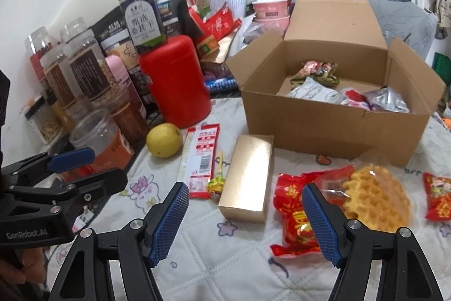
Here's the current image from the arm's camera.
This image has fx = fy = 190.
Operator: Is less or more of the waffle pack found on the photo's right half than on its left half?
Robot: more
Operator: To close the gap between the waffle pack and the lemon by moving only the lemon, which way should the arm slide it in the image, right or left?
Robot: right
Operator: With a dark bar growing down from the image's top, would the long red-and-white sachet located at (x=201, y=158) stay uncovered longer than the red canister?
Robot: yes
